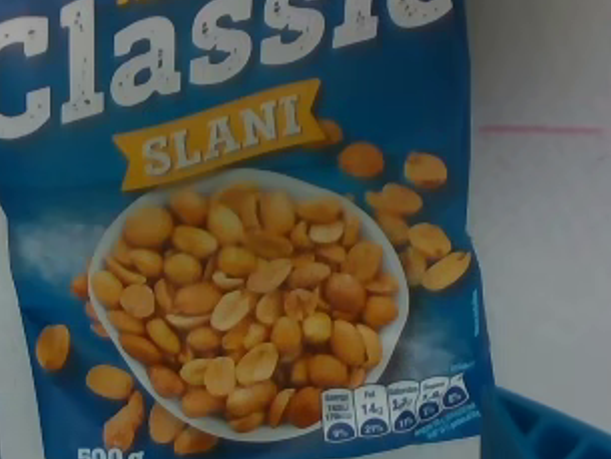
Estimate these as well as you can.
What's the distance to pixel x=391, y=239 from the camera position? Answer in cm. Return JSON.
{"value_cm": 27.7}
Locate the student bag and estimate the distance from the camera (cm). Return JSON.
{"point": null, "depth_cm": null}
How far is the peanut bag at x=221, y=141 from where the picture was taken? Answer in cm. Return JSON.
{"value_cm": 26.9}
